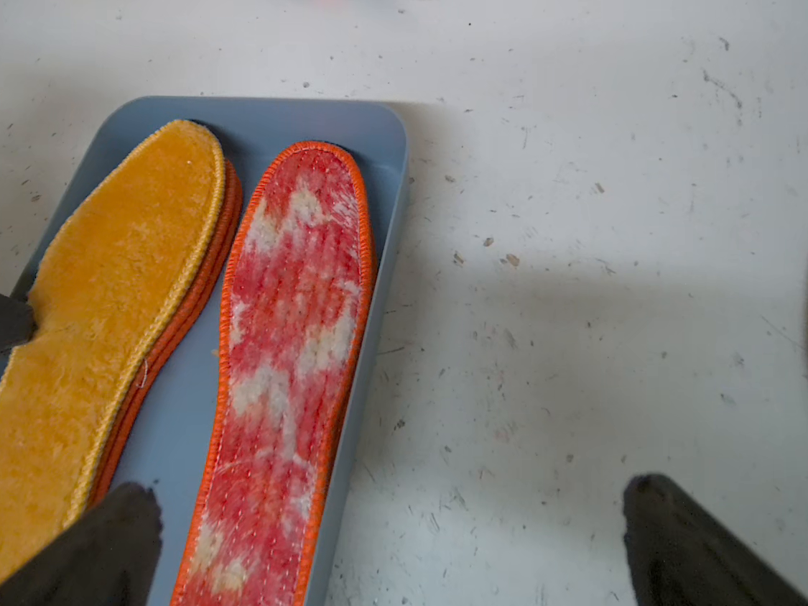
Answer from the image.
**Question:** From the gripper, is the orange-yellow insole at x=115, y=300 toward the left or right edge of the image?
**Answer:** left

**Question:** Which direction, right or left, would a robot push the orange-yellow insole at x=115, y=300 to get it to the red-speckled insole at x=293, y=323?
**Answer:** right

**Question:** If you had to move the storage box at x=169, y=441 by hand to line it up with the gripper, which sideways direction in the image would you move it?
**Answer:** right

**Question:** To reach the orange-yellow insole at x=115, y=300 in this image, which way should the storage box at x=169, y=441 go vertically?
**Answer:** up

